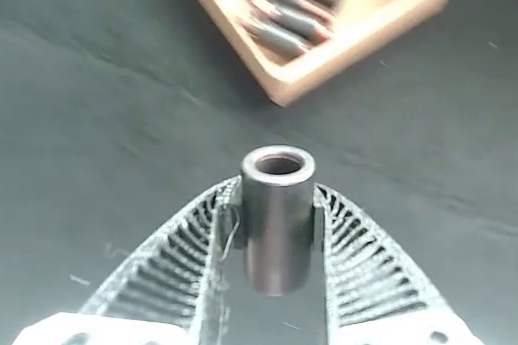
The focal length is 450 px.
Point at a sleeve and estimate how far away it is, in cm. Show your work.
Pixel: (277, 235)
Opposite edges: (275, 295), (278, 145)
Size in the image = √((278 − 275)² + (295 − 145)²) = 150 px
True size ≈ 4.4 cm
Depth = focal length × true size ÷ size in the image = 450 × 4.4 ÷ 150 = 13.2 cm
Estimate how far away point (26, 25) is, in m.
0.361
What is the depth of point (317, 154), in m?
0.331
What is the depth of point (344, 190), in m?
0.321
